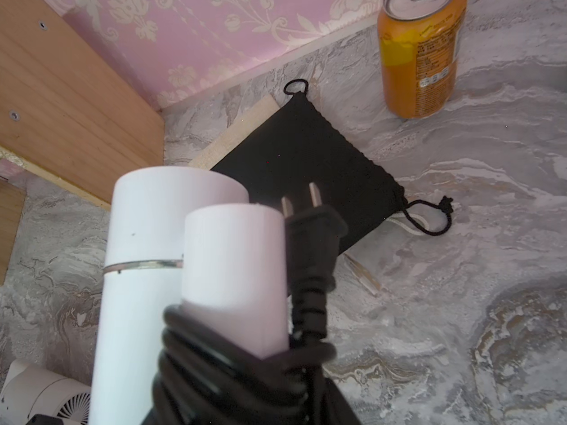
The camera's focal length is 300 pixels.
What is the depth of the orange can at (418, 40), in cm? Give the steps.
Actual size ≈ 6.4 cm
Opposite edges: (378, 34), (458, 46)
Size in pixels = sqrt((458 - 378)^2 + (46 - 34)^2) = 81 px
Distance from the camera = focal length * actual size / size in pixels = 300 * 6.4 / 81 = 23.7 cm
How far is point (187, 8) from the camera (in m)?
0.41
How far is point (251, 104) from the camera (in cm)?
44.8
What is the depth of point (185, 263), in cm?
9.4
